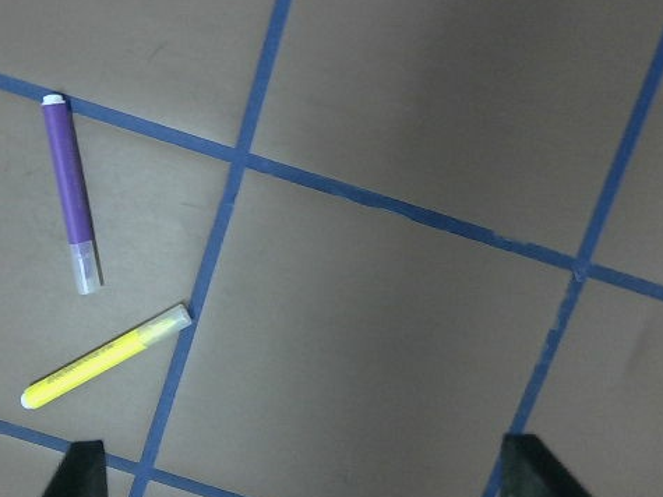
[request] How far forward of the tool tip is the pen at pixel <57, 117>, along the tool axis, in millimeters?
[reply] 272 mm forward.
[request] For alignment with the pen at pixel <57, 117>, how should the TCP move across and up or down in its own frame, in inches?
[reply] The gripper should go 5.5 in to the left and 3.7 in up.
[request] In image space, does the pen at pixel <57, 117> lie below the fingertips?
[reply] No.
